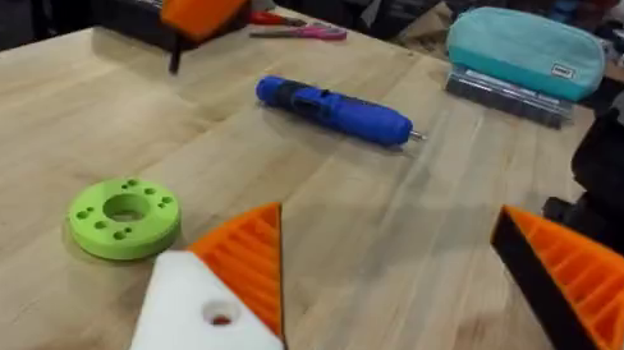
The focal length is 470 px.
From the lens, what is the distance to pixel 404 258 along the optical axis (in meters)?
0.431

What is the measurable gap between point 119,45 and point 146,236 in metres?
0.450

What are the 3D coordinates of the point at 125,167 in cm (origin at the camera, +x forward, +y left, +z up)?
(45.4, 18.5, 0.7)

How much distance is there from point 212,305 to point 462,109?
2.247ft

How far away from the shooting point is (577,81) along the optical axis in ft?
2.522

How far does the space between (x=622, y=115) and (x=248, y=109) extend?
0.398 metres

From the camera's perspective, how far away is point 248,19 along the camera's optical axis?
0.873 meters

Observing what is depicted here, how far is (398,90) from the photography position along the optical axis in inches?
30.25

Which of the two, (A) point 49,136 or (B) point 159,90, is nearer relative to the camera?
(A) point 49,136

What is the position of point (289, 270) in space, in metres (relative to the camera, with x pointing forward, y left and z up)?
(0.387, 0.019, -0.080)

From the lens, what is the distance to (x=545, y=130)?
749 mm

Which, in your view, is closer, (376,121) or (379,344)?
(379,344)

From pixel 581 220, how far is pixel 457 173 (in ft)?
0.556

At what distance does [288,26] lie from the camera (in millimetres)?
919

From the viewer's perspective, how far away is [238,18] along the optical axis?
83.4 centimetres

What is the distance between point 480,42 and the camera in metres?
0.798

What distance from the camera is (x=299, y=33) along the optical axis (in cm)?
88.2

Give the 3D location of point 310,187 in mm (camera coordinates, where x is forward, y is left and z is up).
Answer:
(493, 2, -13)

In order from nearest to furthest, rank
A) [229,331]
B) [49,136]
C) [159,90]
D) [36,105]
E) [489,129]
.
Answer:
[229,331], [49,136], [36,105], [159,90], [489,129]

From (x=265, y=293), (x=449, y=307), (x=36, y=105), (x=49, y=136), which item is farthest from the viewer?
(x=36, y=105)

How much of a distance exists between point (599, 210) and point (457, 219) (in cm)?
12.9

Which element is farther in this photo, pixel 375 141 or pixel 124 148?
pixel 375 141

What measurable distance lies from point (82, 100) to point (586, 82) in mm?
739
